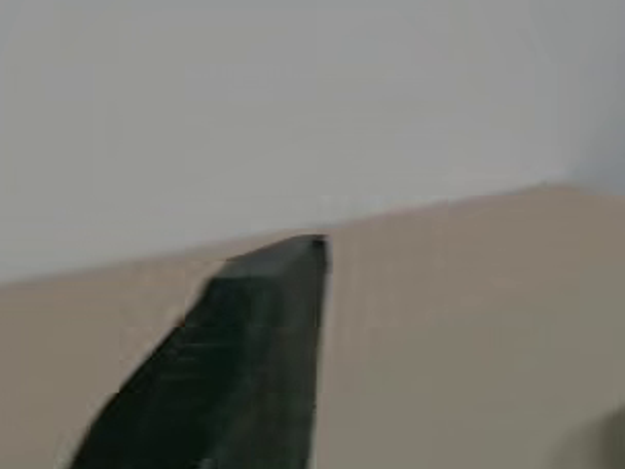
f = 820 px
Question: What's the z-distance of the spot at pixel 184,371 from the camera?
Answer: About 0.072 m.

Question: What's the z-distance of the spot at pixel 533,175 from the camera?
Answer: About 0.821 m.

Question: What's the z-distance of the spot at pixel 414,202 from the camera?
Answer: About 0.752 m.

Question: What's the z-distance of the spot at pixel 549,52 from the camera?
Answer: About 0.784 m.

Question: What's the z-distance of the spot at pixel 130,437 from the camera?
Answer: About 0.068 m.

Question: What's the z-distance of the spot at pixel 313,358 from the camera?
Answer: About 0.093 m.

